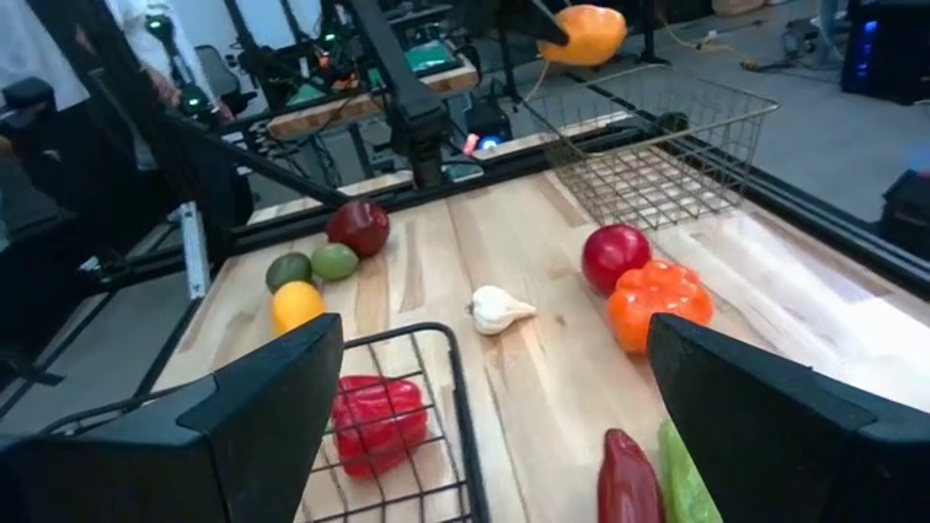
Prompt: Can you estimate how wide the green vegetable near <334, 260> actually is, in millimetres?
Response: about 54 mm

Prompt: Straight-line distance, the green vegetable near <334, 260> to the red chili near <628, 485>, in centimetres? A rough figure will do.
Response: about 44 cm

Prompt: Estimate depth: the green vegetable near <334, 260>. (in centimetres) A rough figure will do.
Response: about 60 cm

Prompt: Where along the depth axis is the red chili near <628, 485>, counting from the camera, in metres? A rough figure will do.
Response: about 0.27 m

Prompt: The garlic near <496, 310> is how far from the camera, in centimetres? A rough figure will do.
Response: about 45 cm

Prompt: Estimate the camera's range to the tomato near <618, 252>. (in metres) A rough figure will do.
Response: about 0.44 m

